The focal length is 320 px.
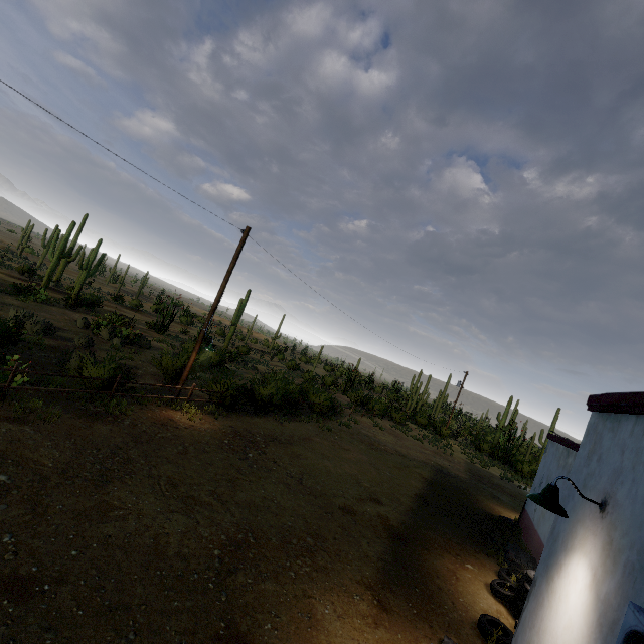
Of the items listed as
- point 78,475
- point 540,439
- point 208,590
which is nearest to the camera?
point 208,590

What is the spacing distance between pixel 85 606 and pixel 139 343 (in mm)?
20198

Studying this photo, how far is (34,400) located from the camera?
8109 mm

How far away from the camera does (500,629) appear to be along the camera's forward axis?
662cm

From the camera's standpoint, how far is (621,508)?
3.53 m

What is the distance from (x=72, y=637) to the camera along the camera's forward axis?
12.1ft

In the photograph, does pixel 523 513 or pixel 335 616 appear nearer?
pixel 335 616

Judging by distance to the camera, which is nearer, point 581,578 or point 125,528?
point 581,578

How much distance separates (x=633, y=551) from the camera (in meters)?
3.07

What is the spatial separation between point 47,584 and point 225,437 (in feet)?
23.0

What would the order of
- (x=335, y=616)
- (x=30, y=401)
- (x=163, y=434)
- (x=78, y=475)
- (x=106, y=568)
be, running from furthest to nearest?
(x=163, y=434)
(x=30, y=401)
(x=78, y=475)
(x=335, y=616)
(x=106, y=568)

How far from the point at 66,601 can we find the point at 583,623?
6.02 metres

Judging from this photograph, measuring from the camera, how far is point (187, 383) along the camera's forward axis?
1714 cm

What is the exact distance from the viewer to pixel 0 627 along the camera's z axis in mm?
3498

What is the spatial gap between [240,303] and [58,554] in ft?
102

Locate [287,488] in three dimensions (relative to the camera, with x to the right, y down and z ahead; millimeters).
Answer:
(-973, 4667, 9023)

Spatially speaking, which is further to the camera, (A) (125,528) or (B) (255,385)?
(B) (255,385)

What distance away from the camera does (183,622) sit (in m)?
4.33

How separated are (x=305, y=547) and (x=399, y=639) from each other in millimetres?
2212

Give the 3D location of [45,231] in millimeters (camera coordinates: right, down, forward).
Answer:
(-49646, -16187, 57875)

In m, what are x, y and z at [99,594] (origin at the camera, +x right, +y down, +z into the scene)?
(-2.95, 3.60, 4.26)

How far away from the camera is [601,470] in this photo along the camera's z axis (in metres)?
4.32

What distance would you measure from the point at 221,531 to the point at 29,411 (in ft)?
20.3
